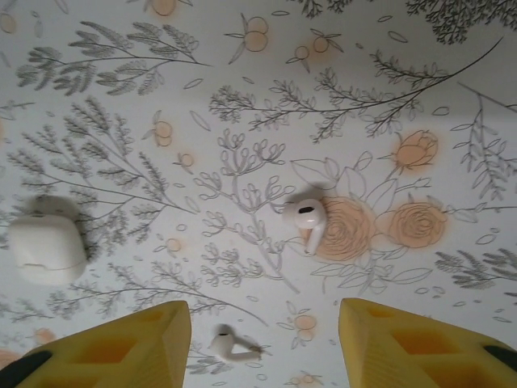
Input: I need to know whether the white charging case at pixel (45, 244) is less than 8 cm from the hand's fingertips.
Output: No
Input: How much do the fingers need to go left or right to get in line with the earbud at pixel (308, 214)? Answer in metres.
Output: Right by 0.023 m
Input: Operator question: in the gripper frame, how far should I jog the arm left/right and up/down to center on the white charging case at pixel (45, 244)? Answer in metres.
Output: Left by 0.128 m, then down by 0.034 m
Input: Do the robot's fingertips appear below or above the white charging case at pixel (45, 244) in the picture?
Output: Below
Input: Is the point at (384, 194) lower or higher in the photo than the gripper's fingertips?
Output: Higher
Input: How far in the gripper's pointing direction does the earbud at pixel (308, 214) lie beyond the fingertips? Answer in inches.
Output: 2.6 in
